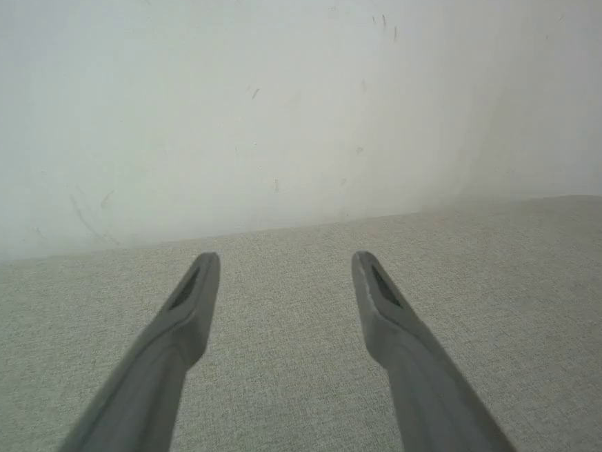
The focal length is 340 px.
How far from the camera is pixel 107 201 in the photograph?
0.45m

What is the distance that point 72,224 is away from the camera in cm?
45.2

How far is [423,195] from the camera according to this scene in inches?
23.23

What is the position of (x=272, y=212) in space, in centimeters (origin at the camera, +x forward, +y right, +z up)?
(52.6, -4.4, 2.0)

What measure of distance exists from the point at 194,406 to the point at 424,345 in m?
0.17

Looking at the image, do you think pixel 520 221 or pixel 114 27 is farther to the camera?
pixel 520 221

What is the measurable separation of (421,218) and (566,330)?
0.19 m

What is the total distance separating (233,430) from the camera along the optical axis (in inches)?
7.31

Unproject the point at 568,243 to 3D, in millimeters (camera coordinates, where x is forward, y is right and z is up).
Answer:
(363, 288, -19)

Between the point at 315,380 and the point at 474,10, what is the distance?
19.55 inches

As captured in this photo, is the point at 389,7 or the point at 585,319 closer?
the point at 585,319

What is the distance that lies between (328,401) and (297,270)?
0.420 ft

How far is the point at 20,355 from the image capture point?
22.7cm

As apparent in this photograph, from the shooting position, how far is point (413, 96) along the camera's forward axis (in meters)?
0.48

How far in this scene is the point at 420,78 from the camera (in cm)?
47.0

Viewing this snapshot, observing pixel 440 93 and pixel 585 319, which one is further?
pixel 440 93

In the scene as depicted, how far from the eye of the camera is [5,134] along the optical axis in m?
0.37
